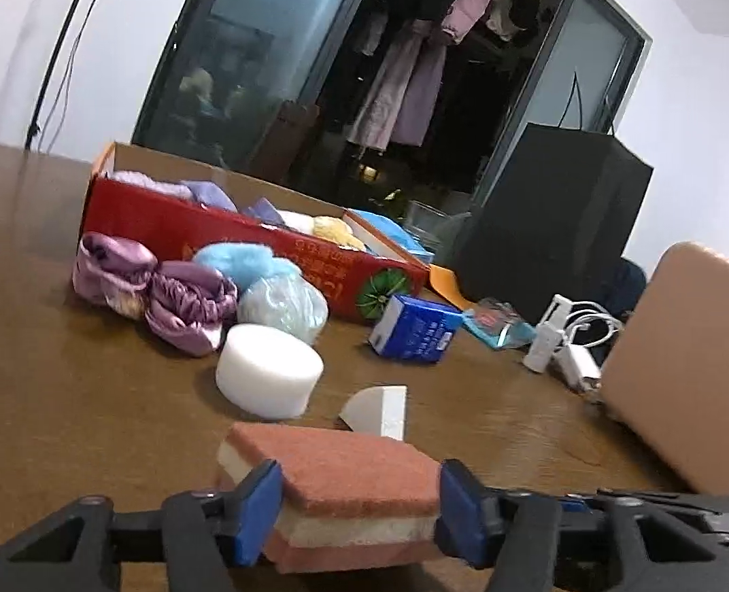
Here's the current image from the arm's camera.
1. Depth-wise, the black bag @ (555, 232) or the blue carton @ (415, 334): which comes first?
Of the two, the black bag @ (555, 232) and the blue carton @ (415, 334), the one nearest the camera is the blue carton.
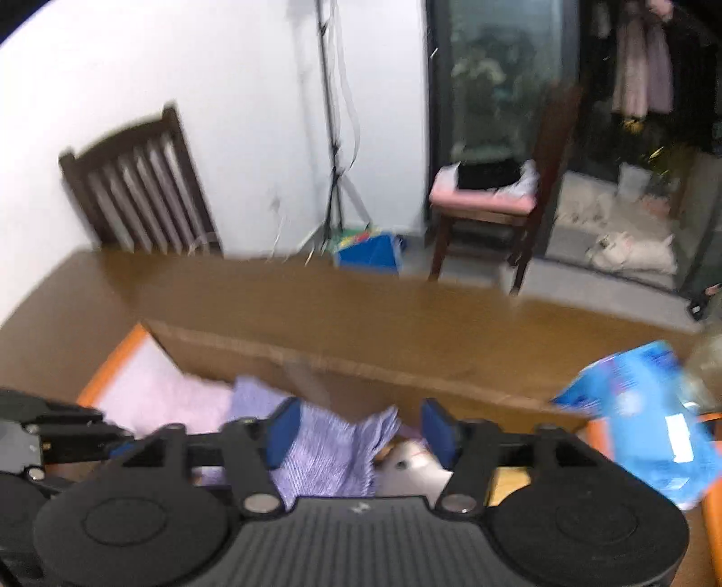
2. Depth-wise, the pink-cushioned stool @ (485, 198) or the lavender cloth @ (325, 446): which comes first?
Of the two, the pink-cushioned stool @ (485, 198) and the lavender cloth @ (325, 446), the one nearest the camera is the lavender cloth.
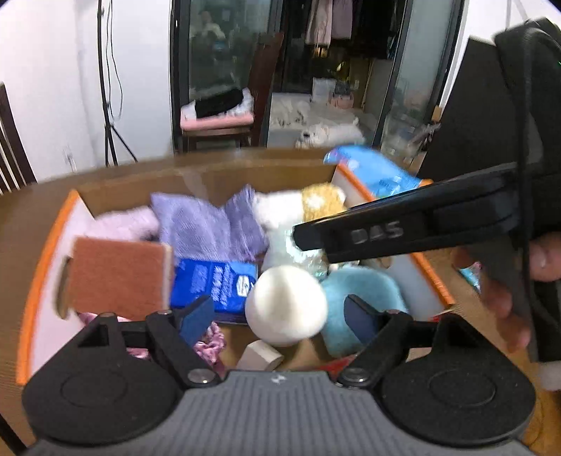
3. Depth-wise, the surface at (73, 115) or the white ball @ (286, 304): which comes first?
Of the two, the surface at (73, 115) and the white ball @ (286, 304), the one nearest the camera is the white ball @ (286, 304).
